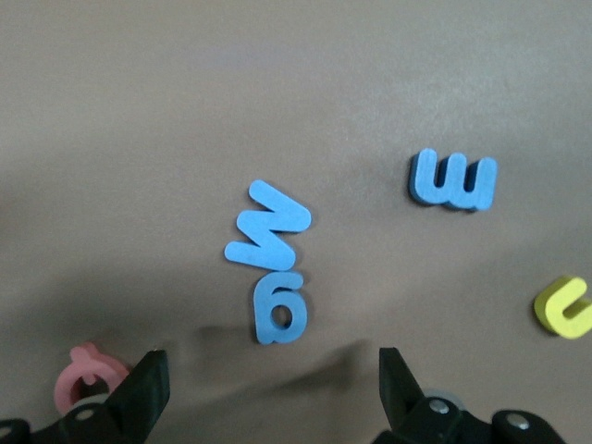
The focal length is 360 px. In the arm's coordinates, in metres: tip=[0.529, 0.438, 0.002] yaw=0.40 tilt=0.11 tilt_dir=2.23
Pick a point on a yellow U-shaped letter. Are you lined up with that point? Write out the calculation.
Yellow U-shaped letter: at (564, 312)
Spot straight below the gripper: (275, 348)
Offset right in the picture ≈ 0.137 m
Offset up in the picture ≈ 0.016 m
Picture right, in the arm's axes = (cos(yaw), sin(yaw)) = (cos(0.40), sin(0.40)) = (0.921, 0.389)
Picture up, in the arm's axes = (-sin(yaw), cos(yaw)) = (-0.389, 0.921)
Move = offset right * picture right + offset up * picture up = 0.137 * (0.921, 0.389) + 0.016 * (-0.389, 0.921) = (0.120, 0.068) m
Goal = tip + move = (0.529, 0.438) + (0.120, 0.068) = (0.649, 0.506) m
Length of the move = sqrt(0.120^2 + 0.068^2) = 0.138 m
Lined up (within 0.02 m)? 0.138 >= 0.02, so no
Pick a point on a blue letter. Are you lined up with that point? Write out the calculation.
Blue letter: at (270, 296)
Spot straight below the gripper: (275, 348)
Offset right in the picture ≈ -0.002 m
Offset up in the picture ≈ 0.026 m
Picture right, in the arm's axes = (cos(yaw), sin(yaw)) = (cos(0.40), sin(0.40)) = (0.921, 0.389)
Picture up, in the arm's axes = (-sin(yaw), cos(yaw)) = (-0.389, 0.921)
Move = offset right * picture right + offset up * picture up = -0.002 * (0.921, 0.389) + 0.026 * (-0.389, 0.921) = (-0.012, 0.023) m
Goal = tip + move = (0.529, 0.438) + (-0.012, 0.023) = (0.517, 0.461) m
Length of the move = sqrt((-0.012)^2 + 0.023^2) = 0.026 m
Lined up (within 0.02 m)? 0.026 >= 0.02, so no
